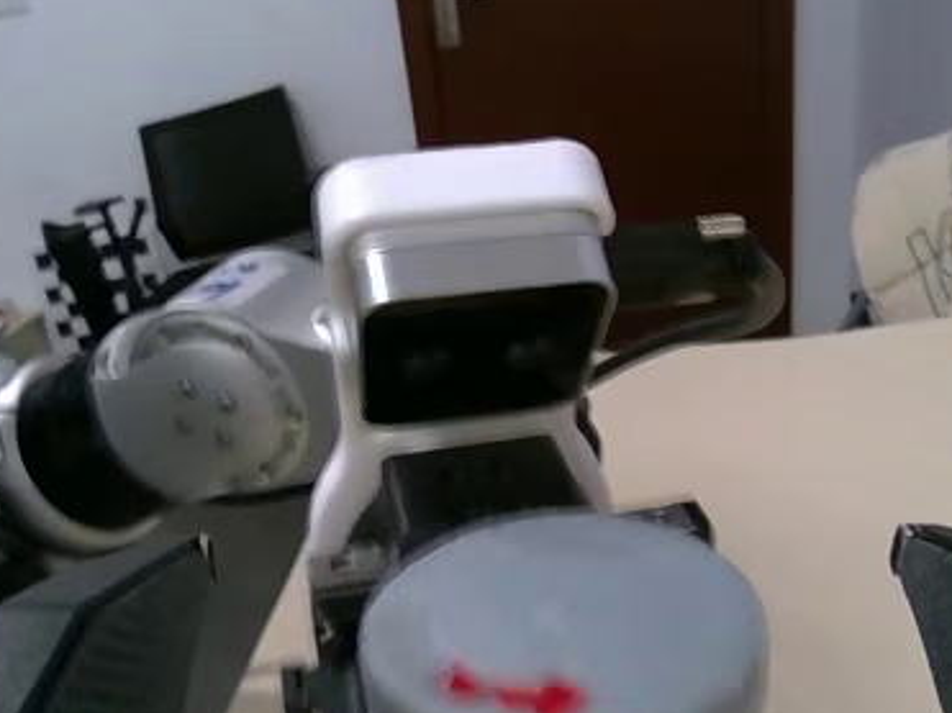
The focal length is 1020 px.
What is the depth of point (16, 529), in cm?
32.0
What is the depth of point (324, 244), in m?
0.150
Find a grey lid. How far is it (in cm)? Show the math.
Position in the image: (612, 621)
Opposite edges: (360, 656), (765, 656)
Size in pixels = 765 - 360 = 405 px
Physical size ≈ 4.2 cm
Distance from the camera = focal length × physical size / size in pixels = 1020 × 4.2 / 405 = 10.6 cm
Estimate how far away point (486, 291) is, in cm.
14.8
